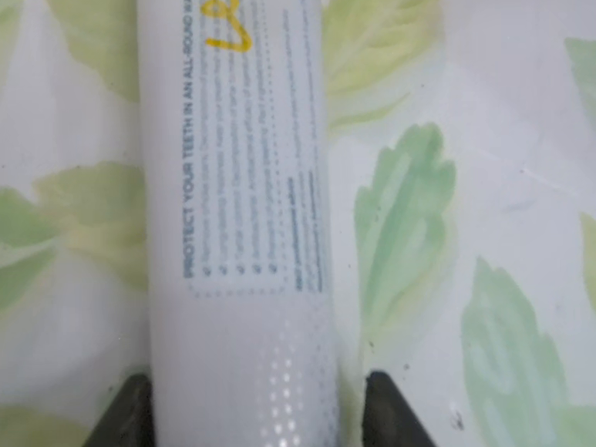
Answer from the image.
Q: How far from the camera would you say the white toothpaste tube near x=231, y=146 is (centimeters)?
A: That's 9.5 cm.
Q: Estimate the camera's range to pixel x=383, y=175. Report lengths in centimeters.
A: Its depth is about 11.8 cm.
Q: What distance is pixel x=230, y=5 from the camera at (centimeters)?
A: 10.2 cm.
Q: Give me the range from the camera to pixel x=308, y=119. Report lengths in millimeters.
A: Close to 101 mm.
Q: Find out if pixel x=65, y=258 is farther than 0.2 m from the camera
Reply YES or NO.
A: NO
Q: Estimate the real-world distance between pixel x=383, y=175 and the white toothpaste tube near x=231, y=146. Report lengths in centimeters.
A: Around 3.9 cm, point to point.
